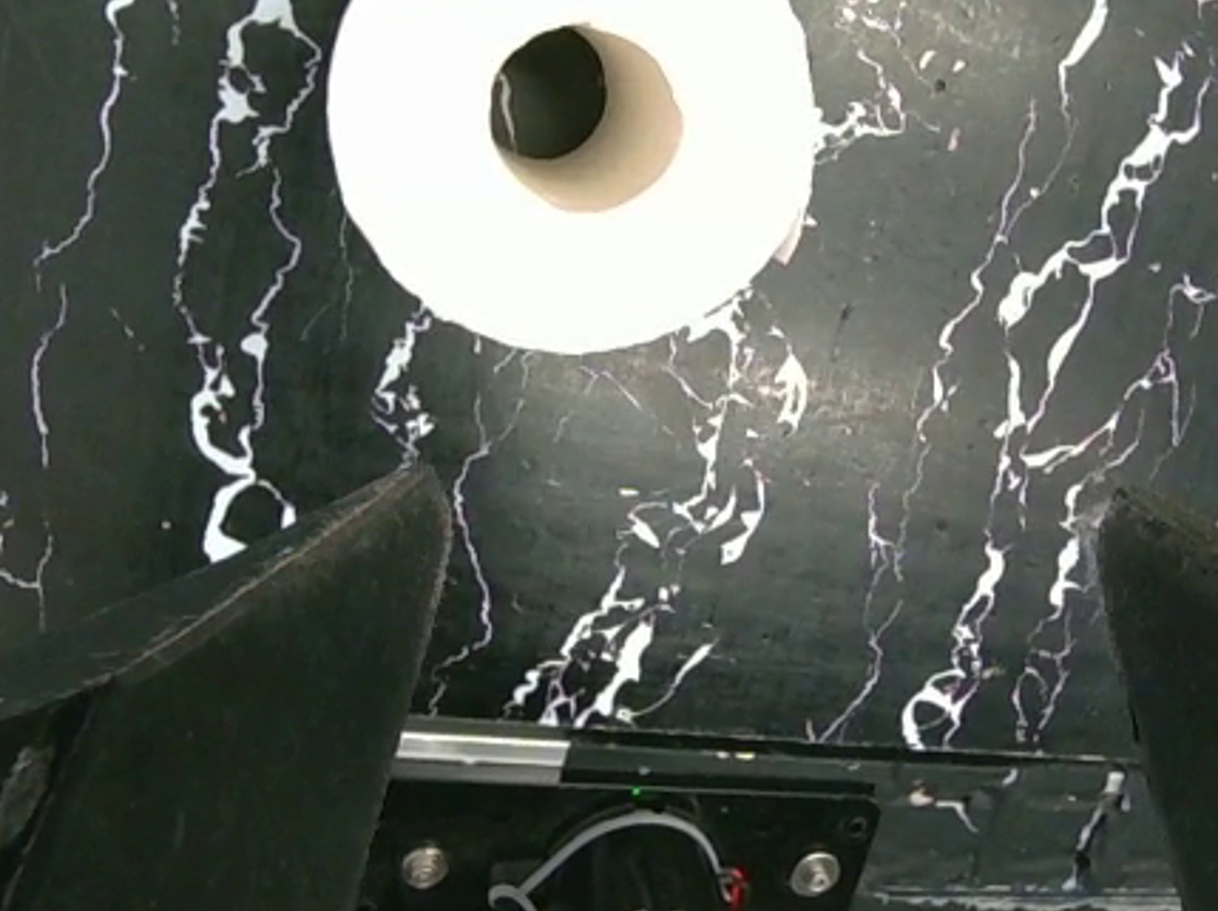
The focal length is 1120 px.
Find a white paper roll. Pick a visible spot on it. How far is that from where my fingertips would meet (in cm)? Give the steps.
Where the fingertips would meet: pixel (763, 504), depth ≈ 14.9 cm
White paper roll: pixel (600, 248), depth ≈ 24.6 cm
Ahead = object depth - fingertip depth = 24.6 - 14.9 = 9.7 cm
Right of the fingertips ≈ -3.7 cm
Down from the fingertips ≈ -4.4 cm
Straight-line distance = sqrt(ahead^2 + right^2 + down^2) = sqrt(9.7^2 + (-3.7)^2 + (-4.4)^2) = 11.3 cm
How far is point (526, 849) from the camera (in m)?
0.40
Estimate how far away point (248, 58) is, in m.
0.30
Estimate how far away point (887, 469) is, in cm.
40.2
